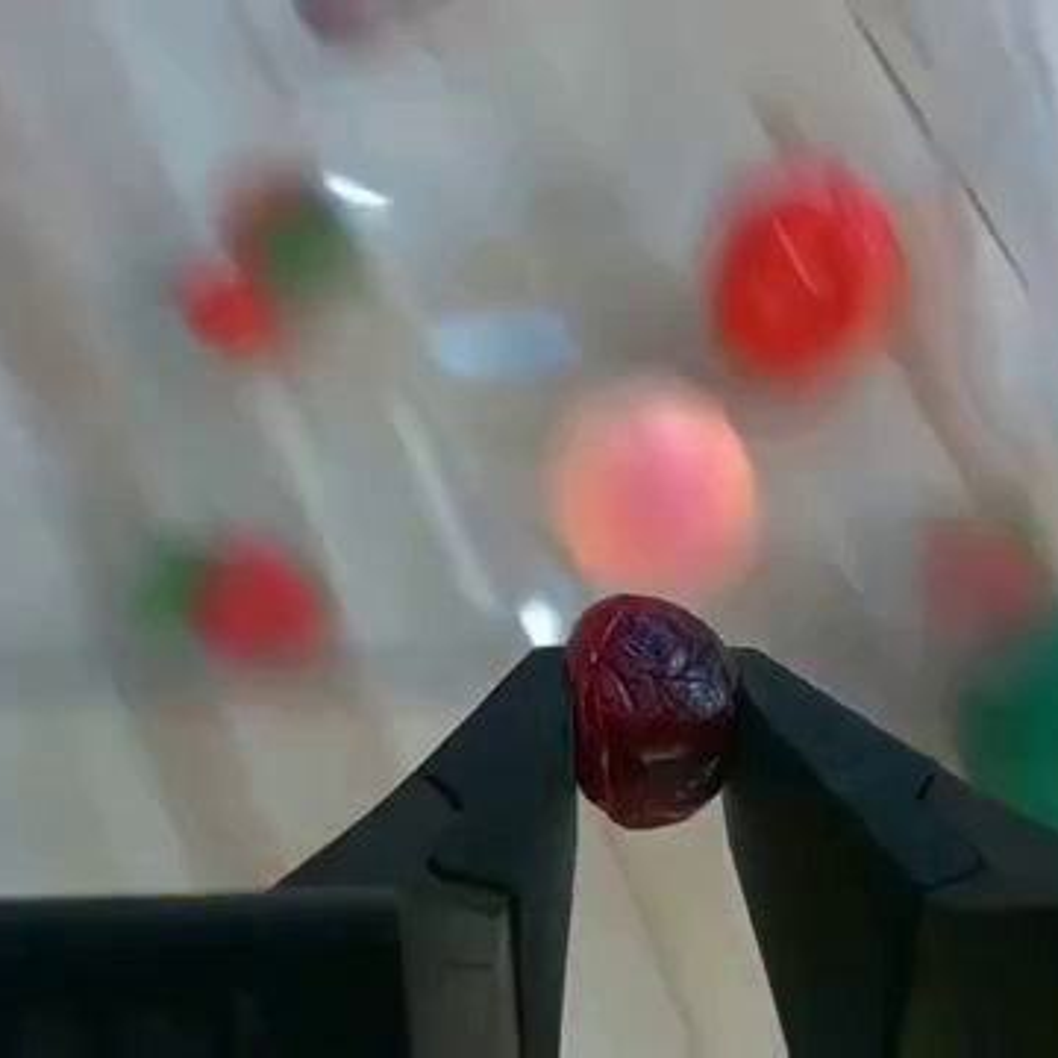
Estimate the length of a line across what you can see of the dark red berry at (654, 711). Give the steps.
Real span ≈ 2.3 cm
Edge pixels: (646, 598), (664, 827)
Span in the image = √((664 − 646)² + (827 − 598)²) = 230 px
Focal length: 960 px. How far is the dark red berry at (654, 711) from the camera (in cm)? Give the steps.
Distance = focal length × real span / span in the image = 960 × 2.3 / 230 = 9.6 cm
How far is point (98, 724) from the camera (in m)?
0.281
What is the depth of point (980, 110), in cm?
29.4
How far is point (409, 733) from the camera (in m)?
0.273
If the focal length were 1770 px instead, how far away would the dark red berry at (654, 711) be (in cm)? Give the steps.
Distance = focal length × real span / span in the image = 1770 × 2.3 / 230 = 17.7 cm
